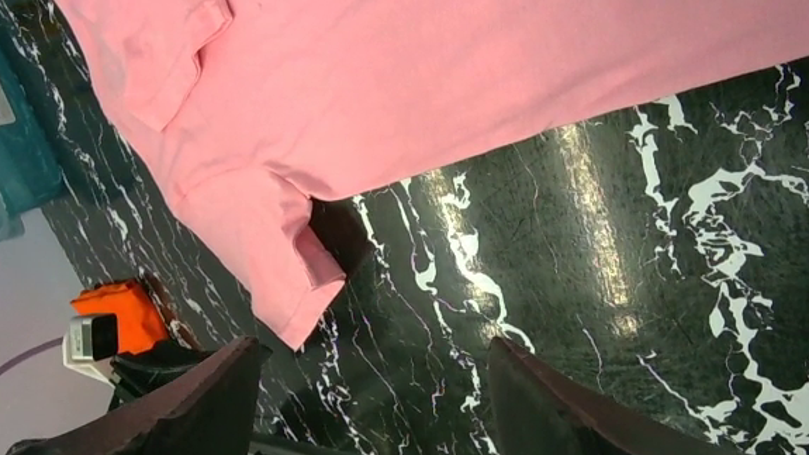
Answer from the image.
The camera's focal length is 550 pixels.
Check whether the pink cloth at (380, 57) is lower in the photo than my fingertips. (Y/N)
N.
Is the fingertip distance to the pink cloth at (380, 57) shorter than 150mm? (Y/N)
N.
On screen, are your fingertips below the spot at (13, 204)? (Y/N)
Y.
